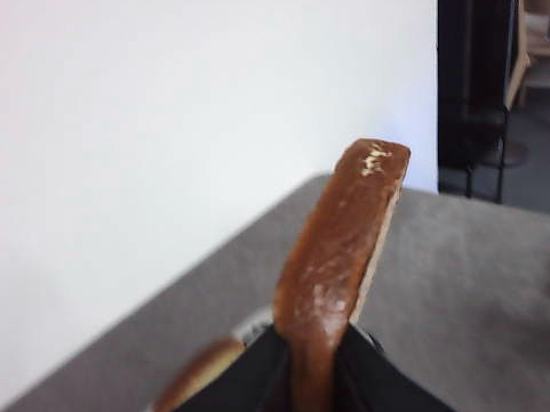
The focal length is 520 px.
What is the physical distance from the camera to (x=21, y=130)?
661mm

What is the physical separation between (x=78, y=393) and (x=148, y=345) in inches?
4.29

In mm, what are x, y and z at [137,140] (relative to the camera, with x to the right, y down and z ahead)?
(-203, -96, 792)

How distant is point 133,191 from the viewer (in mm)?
809

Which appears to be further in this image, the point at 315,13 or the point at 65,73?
the point at 315,13

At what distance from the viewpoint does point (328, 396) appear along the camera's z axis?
0.108m

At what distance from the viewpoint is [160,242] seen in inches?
34.43

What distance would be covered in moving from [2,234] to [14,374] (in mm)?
203

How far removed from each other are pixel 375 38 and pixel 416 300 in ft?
2.357

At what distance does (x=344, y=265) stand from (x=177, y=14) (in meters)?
0.766

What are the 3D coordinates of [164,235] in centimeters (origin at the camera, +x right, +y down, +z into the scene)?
(-18.4, 5.0, 87.8)

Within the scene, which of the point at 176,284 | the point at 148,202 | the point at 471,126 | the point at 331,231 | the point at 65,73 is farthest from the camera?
the point at 471,126

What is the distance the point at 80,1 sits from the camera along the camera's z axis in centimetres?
68.2

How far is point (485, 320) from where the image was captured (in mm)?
704

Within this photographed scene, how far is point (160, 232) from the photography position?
87.0 cm

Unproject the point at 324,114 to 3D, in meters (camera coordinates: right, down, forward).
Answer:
(0.109, -0.202, 1.148)

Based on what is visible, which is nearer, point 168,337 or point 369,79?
point 168,337

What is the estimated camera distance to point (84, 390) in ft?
2.369

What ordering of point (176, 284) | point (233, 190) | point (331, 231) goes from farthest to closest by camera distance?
point (233, 190), point (176, 284), point (331, 231)

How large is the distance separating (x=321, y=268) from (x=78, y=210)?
0.696 m

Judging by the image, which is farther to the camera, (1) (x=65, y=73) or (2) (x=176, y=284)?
(2) (x=176, y=284)

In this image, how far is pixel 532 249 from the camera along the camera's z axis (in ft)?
2.684

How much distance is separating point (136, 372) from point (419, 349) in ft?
1.285
